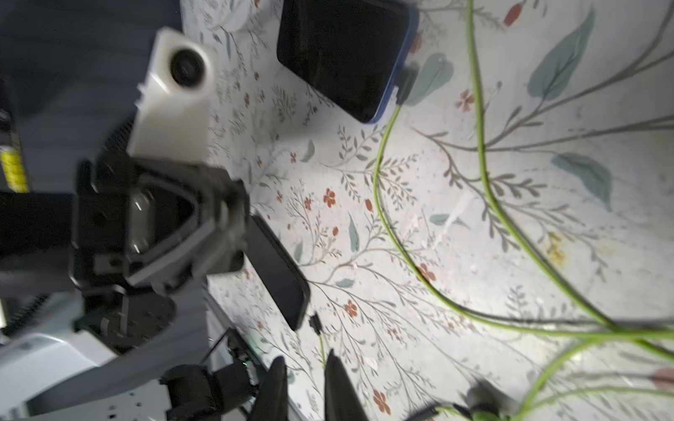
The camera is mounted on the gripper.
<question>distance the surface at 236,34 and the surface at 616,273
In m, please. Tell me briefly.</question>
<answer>Straight line: 0.429 metres.</answer>
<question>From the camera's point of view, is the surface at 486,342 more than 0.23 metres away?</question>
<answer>no</answer>
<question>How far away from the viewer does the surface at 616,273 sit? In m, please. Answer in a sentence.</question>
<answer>It's 0.123 metres away.</answer>
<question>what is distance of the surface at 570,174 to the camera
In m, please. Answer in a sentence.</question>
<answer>The camera is 0.129 metres from the surface at 570,174.</answer>
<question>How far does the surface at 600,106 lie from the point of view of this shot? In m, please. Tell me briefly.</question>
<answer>0.120 metres.</answer>
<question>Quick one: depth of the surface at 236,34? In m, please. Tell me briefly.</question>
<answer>Estimated at 0.372 metres.</answer>
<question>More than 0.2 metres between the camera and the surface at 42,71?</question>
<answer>yes</answer>
